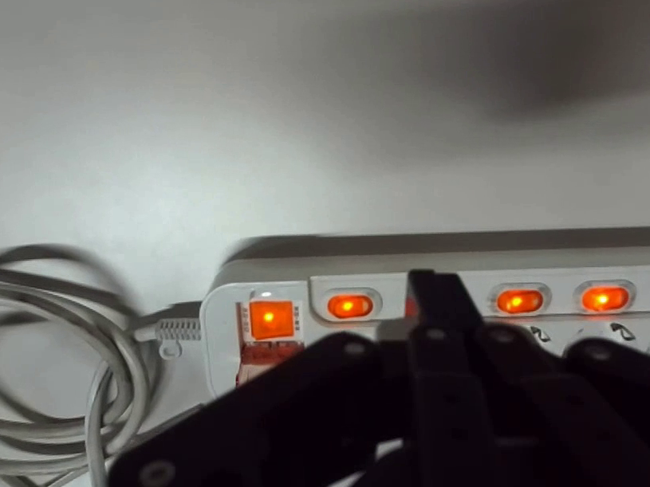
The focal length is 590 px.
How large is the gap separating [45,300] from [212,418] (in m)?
0.234

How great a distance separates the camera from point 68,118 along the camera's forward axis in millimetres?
298

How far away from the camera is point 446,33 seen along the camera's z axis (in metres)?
0.284

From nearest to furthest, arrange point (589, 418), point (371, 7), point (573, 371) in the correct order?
point (589, 418) → point (573, 371) → point (371, 7)

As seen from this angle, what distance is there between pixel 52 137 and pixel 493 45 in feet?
0.743

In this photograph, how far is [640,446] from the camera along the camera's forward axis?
8.7cm

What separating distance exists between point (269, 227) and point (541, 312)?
0.482 ft

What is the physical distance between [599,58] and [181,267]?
241 millimetres

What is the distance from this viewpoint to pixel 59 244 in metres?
0.320

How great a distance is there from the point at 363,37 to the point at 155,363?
21.3 cm

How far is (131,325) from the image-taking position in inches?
13.17

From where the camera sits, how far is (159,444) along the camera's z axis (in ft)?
0.301

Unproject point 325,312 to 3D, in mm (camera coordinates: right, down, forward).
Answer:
(0, 35, 295)

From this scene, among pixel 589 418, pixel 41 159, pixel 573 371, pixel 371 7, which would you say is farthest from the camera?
pixel 41 159

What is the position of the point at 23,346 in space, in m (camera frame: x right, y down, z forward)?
(-0.173, 0.059, 0.338)

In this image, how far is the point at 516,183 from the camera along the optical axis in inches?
12.11

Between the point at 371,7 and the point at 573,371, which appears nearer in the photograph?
the point at 573,371

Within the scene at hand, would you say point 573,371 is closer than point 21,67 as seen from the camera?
Yes

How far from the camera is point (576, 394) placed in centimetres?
9.9

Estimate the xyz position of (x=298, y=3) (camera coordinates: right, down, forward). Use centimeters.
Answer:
(-1.3, -11.5, 28.1)

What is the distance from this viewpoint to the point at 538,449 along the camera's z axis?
0.094 m

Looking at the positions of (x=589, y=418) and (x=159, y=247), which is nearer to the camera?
(x=589, y=418)

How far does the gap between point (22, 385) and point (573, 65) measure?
0.352 metres
